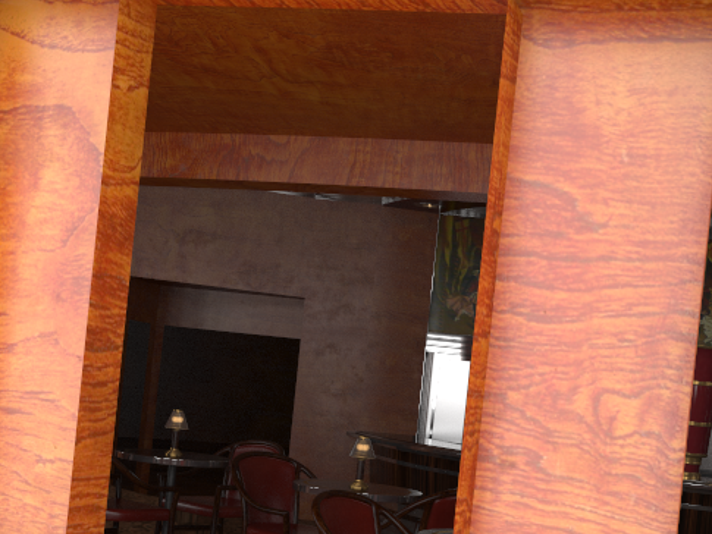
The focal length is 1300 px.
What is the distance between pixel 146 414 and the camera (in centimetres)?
1504

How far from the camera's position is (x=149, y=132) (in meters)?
5.92

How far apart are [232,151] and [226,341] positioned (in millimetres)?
21561

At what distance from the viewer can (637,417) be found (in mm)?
2583

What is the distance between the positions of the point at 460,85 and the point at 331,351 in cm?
1024

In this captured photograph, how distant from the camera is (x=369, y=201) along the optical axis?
14.5 m

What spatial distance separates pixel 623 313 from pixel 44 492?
4.48ft

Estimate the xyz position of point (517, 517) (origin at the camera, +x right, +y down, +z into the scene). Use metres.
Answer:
(0.33, 0.51, 2.63)

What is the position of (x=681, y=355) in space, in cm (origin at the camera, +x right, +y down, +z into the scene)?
(65, 18, 257)

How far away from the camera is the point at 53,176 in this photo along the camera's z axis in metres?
3.05

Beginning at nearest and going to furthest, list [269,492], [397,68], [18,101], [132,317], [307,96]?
[18,101] < [397,68] < [307,96] < [269,492] < [132,317]

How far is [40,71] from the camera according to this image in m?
3.09

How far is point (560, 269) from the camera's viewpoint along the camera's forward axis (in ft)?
8.72

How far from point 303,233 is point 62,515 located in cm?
1163

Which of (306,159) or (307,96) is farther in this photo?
(306,159)

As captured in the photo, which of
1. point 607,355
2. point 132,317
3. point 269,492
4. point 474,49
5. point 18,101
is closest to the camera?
point 607,355

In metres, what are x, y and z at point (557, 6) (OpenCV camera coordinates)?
(0.41, -0.53, 2.72)

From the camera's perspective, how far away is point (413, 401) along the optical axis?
14463 millimetres

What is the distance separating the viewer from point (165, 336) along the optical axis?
26.3m

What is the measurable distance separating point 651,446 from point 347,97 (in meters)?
2.43

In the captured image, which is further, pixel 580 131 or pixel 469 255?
pixel 469 255

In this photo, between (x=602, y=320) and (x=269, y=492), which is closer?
(x=602, y=320)

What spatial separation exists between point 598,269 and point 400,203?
11.5 m
